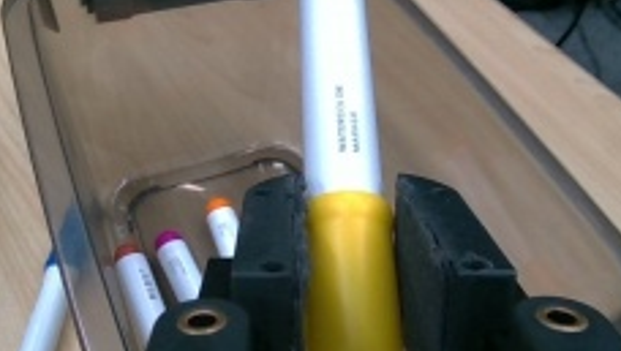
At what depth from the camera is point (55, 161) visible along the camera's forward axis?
180 mm

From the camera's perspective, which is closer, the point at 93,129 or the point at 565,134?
the point at 93,129

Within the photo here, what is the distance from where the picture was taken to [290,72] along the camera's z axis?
33.7 centimetres

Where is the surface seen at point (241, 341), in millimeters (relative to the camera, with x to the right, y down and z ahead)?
(-8, 18, 64)

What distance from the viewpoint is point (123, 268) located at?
0.282m

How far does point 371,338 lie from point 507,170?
0.154 m

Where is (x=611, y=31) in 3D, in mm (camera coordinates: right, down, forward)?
(847, -407, 1683)

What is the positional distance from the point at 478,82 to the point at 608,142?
228mm

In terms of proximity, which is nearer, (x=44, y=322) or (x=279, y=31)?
(x=44, y=322)

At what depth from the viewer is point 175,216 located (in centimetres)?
32.5

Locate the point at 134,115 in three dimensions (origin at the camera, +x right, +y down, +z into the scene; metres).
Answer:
(-0.093, -0.032, 0.313)

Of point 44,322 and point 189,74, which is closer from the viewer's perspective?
point 44,322

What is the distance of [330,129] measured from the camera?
0.113 meters

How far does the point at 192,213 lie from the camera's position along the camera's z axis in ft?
1.077

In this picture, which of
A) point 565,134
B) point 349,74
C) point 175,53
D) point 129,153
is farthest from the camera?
point 565,134

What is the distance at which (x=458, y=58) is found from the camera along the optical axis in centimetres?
24.1

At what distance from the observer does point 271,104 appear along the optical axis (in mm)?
351

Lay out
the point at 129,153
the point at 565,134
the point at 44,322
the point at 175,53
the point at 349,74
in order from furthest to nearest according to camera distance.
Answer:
the point at 565,134 > the point at 129,153 > the point at 175,53 > the point at 44,322 > the point at 349,74

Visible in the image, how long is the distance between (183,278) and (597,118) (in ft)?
1.039

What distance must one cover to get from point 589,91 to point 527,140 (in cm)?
26.7

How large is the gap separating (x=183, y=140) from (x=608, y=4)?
177.8 cm

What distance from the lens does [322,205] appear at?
0.102 meters

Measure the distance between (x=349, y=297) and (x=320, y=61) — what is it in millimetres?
57
